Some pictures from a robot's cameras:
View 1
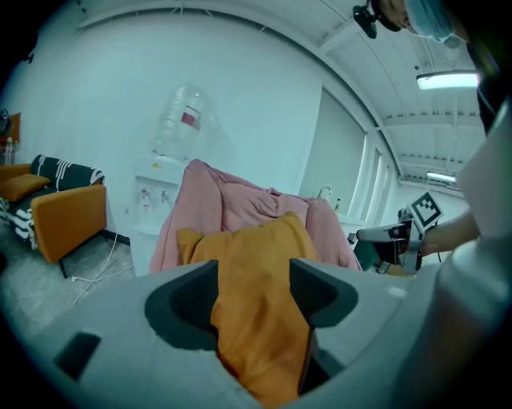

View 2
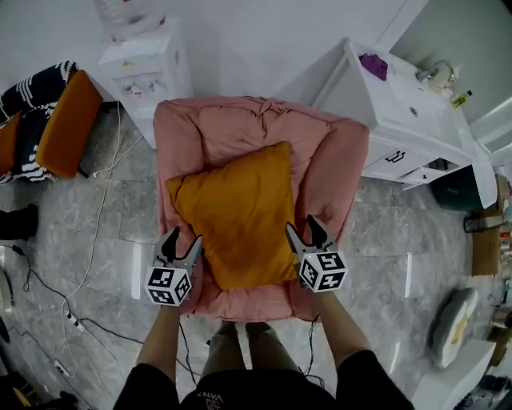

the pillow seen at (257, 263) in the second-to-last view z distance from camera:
0.201 m
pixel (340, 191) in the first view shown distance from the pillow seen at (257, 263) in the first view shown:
2.020 m
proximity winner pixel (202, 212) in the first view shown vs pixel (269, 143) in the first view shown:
Pixel (202, 212) in the first view shown
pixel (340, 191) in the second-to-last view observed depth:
1.687 m
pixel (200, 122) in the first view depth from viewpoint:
0.646 m
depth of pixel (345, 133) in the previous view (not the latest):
1.524 m
